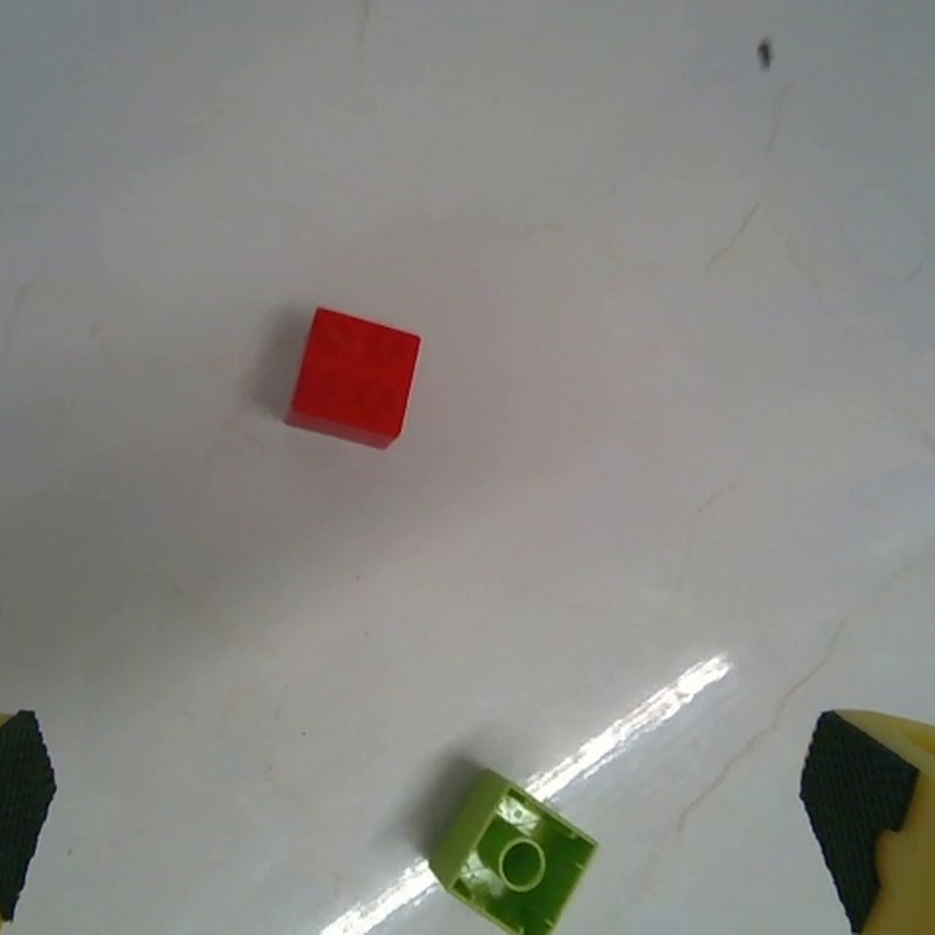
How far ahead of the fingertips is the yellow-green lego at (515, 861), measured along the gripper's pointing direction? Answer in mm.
70 millimeters
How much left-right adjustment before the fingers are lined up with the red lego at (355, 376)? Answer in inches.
0.7 inches left
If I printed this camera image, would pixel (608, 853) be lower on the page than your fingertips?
yes
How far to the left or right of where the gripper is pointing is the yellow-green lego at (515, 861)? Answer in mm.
27 millimeters right
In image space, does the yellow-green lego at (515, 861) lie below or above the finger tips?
below
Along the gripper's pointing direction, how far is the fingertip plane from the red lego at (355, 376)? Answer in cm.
13.6 centimeters
